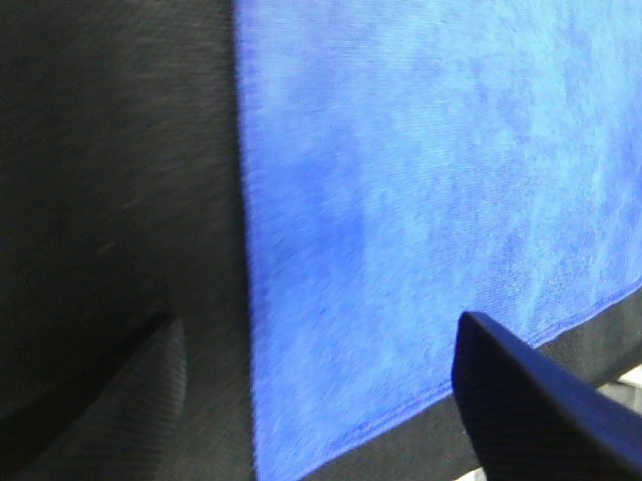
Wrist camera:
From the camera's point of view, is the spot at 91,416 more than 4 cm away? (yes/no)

yes

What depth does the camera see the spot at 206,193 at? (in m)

about 0.128 m

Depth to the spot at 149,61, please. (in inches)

about 4.5 in

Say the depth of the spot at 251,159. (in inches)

about 5.3 in

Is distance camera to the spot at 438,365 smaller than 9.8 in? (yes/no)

yes

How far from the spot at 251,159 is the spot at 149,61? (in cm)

about 3.5 cm

